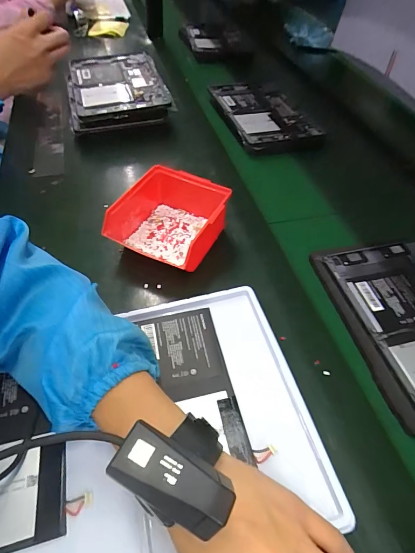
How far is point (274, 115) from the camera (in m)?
0.689
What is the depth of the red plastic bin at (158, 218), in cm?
43.6
